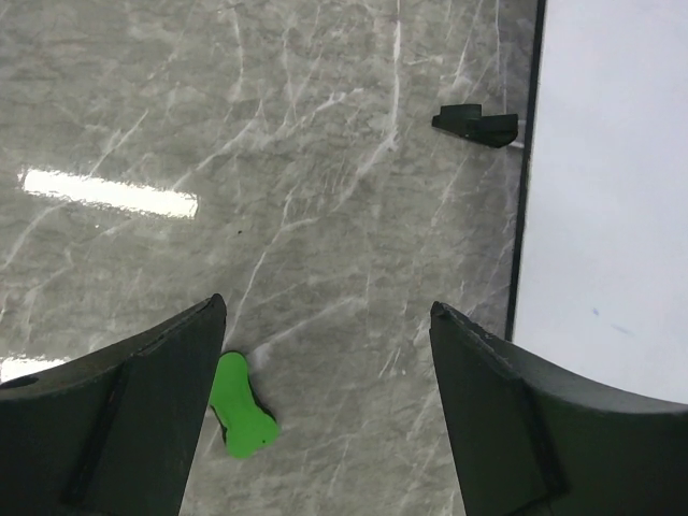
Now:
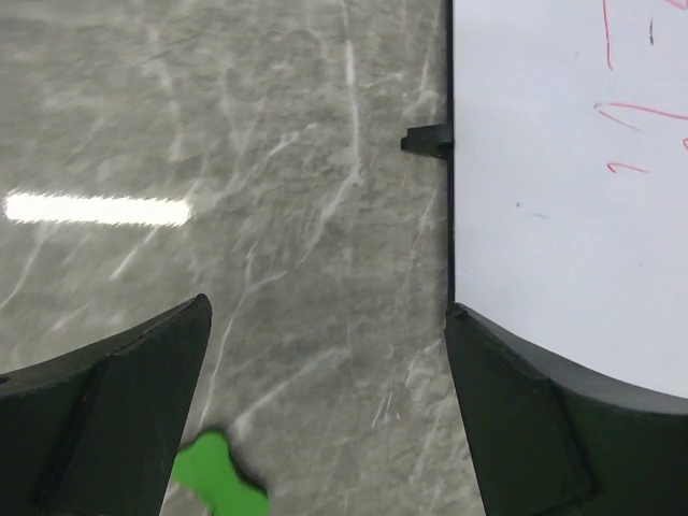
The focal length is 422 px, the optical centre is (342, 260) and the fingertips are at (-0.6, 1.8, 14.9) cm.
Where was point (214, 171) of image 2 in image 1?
[267, 115]
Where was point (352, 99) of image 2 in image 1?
[395, 73]
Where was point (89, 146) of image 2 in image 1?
[162, 75]
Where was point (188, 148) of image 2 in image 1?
[247, 92]
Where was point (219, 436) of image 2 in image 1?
[241, 359]
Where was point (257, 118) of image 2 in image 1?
[311, 75]
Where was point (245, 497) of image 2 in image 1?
[257, 420]
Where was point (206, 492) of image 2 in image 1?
[224, 409]
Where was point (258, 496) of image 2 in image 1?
[269, 421]
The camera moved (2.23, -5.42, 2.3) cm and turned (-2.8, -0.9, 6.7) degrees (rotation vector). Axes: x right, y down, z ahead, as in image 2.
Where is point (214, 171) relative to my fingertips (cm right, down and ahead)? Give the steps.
In image 1: (267, 115)
Lens distortion: small
Corrected for the turn = (267, 115) rotated by (2.8, 0.9, -6.7) degrees = (255, 102)
Disparity in y = 102 - 171 = -69 px
Pixels from centre = 102 - 260 = -158 px
Depth = (focal length * move down - pixels from centre * move ahead) / disparity = (422 * (-5.42) - (-158) * 2.3) / (-69) = (-2287.24 - (-363.4)) / (-69) = -1923.84 / (-69) = 27.9 cm
Right of the camera = (x - centre x) * depth / focal length = (214 - 342) * 27.9 / 422 = -8.5 cm
Down from the camera = (y - centre y) * depth / focal length = (171 - 260) * 27.9 / 422 = -5.9 cm
From the fingertips = (right, down, depth) - fingertips = (-8.5, -5.9, 27.9) - (-0.6, 1.8, 14.9) = (-7.9, -7.7, 13.0) cm
Between the fingers? no
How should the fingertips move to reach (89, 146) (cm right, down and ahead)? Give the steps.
In image 1: (162, 75)
Lens distortion: small
Corrected for the turn = (162, 75) rotated by (2.8, 0.9, -6.7) degrees = (144, 74)
Disparity in y = 74 - 146 = -72 px
Pixels from centre = 74 - 260 = -186 px
Depth = (focal length * move down - pixels from centre * move ahead) / disparity = (422 * (-5.42) - (-186) * 2.3) / (-72) = (-2287.24 - (-427.8)) / (-72) = -1859.44 / (-72) = 25.8 cm
Right of the camera: about -15.7 cm
Down from the camera: about -7.1 cm
From the fingertips = (right, down, depth) - fingertips = (-15.7, -7.1, 25.8) - (-0.6, 1.8, 14.9) = (-15.1, -8.9, 10.9) cm
Between the fingers? no
